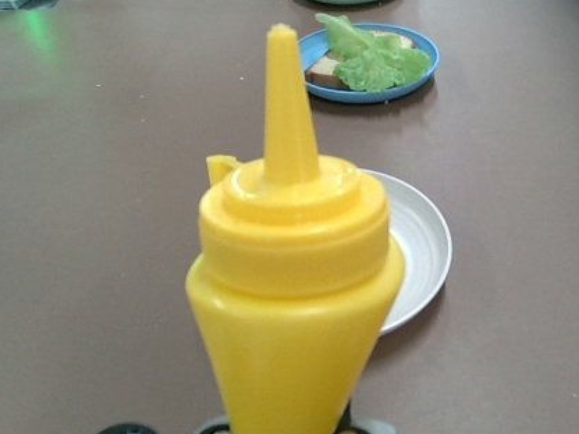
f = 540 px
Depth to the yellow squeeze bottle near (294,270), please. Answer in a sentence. The distance between the lens and the yellow squeeze bottle near (294,270) is 9.4cm.
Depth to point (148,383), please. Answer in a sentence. The distance between the lens and point (148,383) is 39.6cm.
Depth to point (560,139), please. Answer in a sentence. The distance between the lens and point (560,139) is 55.4cm.
